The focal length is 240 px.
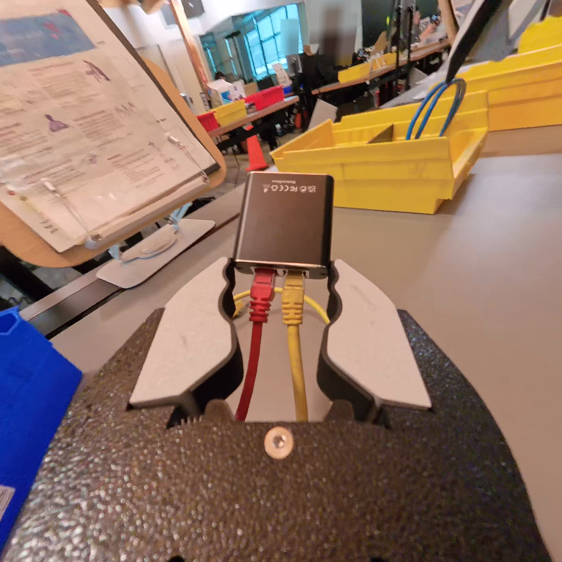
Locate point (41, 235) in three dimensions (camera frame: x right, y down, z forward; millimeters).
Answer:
(-299, -57, 295)

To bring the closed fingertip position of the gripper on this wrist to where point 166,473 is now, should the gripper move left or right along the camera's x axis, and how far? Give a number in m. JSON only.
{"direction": "left", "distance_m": 0.021}

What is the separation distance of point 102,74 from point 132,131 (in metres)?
0.088

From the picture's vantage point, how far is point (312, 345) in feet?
0.752

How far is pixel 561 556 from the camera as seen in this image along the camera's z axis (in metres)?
0.110

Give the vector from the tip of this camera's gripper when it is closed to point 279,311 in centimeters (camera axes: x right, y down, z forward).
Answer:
(-0.1, 4.6, 13.2)

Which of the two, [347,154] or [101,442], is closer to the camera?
[101,442]

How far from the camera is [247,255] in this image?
0.124m

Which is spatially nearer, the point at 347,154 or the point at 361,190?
the point at 347,154

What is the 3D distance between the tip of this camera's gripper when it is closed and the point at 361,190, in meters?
0.296

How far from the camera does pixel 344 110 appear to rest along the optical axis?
0.756m

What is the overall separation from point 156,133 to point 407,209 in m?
0.419

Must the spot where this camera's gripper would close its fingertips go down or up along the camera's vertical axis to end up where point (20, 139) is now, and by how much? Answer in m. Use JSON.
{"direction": "up", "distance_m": 0.168}

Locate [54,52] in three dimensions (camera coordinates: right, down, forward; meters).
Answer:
(-0.315, -0.318, 0.329)

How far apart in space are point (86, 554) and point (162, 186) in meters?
0.424

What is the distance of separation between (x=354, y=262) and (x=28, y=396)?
1.181 ft

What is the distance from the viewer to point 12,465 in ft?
0.622

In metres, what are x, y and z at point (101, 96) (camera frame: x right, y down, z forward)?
(-0.268, -0.276, 0.353)

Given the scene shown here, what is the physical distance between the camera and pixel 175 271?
0.410 m

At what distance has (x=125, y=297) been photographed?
388 mm

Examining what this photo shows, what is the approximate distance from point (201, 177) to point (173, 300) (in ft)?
1.224

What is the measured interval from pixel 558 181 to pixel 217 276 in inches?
18.55

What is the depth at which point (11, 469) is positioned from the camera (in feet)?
0.618

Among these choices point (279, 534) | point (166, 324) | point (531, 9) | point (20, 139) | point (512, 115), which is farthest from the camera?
point (512, 115)

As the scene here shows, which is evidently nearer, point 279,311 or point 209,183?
point 279,311

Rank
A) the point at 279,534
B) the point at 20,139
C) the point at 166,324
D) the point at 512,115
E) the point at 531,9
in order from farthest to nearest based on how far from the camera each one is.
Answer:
the point at 512,115, the point at 20,139, the point at 531,9, the point at 166,324, the point at 279,534

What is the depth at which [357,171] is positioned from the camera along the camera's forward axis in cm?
35.4
